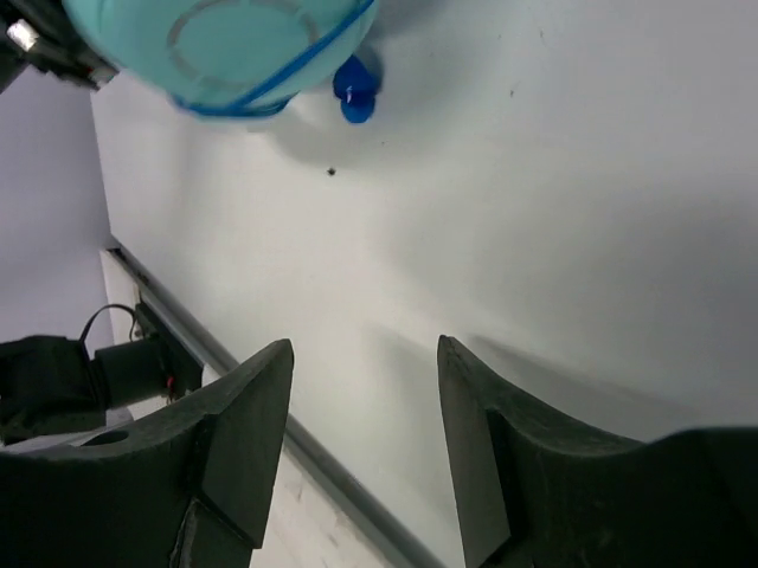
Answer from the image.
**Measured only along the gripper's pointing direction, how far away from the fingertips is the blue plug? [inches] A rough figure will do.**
3 in

